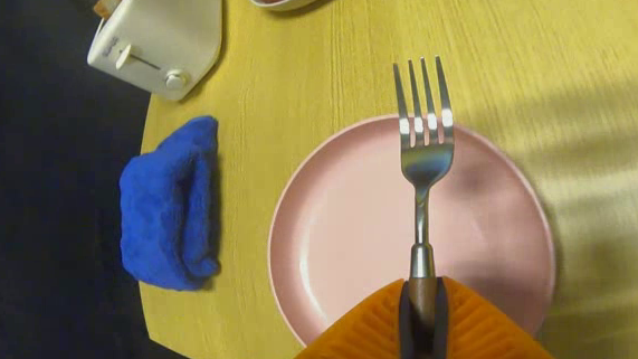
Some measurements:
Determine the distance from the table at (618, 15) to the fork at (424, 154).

About 19.7cm.

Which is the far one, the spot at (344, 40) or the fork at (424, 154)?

The spot at (344, 40).

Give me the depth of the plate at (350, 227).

About 25.7cm.

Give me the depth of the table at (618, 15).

About 16.0cm.

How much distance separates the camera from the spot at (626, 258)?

About 14.2cm.

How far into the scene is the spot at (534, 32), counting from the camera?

About 20.2cm.

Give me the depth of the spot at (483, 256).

About 19.7cm.

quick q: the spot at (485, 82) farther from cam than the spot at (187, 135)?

No.

